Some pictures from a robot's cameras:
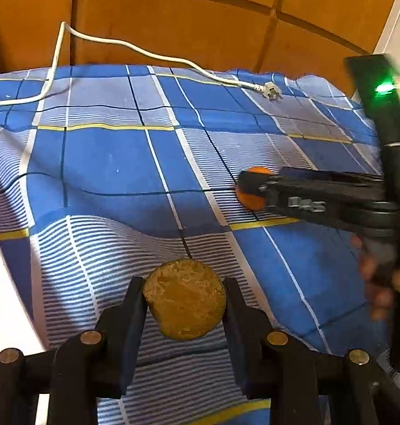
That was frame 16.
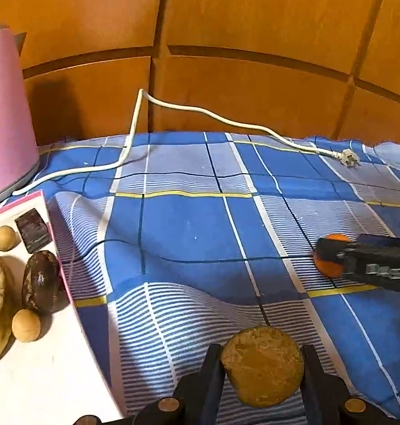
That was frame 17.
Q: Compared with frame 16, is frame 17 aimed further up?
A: yes
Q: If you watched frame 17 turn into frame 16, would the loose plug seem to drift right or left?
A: left
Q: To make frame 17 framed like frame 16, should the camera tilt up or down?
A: down
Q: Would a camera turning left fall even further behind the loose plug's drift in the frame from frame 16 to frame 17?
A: yes
